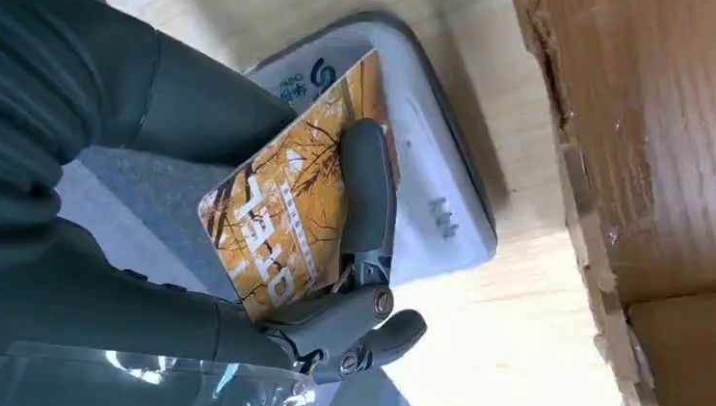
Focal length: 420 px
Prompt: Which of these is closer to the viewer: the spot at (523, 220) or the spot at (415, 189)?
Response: the spot at (415, 189)

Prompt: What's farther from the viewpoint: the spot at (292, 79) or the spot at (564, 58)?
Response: the spot at (292, 79)

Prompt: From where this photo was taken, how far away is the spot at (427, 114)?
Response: 0.151 m

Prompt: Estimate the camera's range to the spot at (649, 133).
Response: 0.120 m

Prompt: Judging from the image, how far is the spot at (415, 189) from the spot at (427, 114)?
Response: 0.033 m

